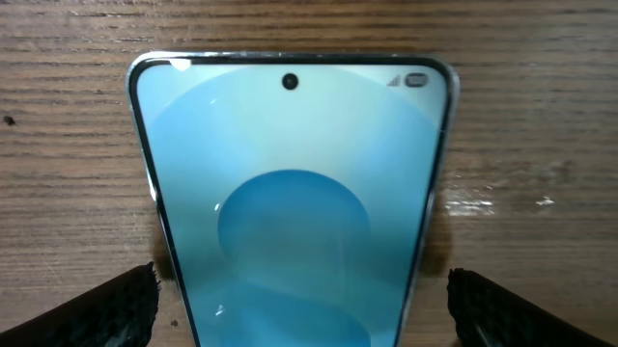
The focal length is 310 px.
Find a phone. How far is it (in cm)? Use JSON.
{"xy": [293, 140], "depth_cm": 7.4}
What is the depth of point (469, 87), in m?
0.076
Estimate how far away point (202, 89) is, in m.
0.069
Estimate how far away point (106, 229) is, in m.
0.094
